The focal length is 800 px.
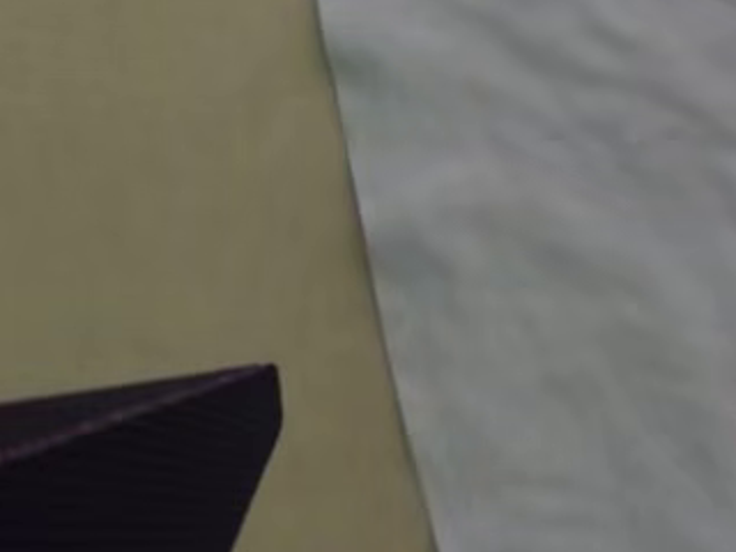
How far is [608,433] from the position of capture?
256mm

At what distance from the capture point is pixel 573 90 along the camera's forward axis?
0.876 ft

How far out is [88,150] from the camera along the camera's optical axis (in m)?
0.272

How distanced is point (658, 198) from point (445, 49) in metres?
0.092

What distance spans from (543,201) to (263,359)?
0.358ft

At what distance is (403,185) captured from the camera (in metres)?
0.266

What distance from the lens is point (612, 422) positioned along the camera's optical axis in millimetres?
256

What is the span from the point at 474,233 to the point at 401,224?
0.082ft

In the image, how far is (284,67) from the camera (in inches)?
10.70

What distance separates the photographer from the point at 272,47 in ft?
0.894

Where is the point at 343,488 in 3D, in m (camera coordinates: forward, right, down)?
(0.259, -0.010, 0.071)

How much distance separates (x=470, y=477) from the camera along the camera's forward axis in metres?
0.257

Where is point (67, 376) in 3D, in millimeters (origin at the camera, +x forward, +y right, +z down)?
(266, -107, 37)

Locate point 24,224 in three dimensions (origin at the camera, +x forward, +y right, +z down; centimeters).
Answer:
(27.0, -12.6, -1.6)

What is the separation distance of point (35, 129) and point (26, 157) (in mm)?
11

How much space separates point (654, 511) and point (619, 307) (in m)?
0.073

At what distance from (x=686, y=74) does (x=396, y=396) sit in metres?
0.155

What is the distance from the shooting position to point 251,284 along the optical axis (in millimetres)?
266
